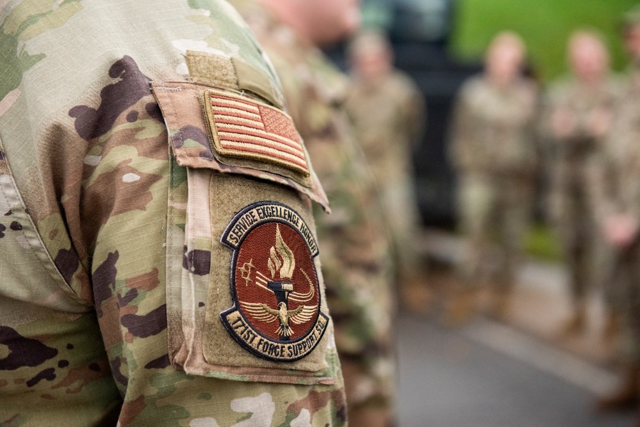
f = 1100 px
- the pocket flap observed depth: 0.776m
- the shoulder pocket distance from viewpoint: 0.754m
- distance camera to the round squadron patch at 273,283: 0.761m
- the surface at 6,129 depth from viewpoint: 0.776m
- range the round squadron patch at 273,283 to the pocket flap at 236,136: 0.108m
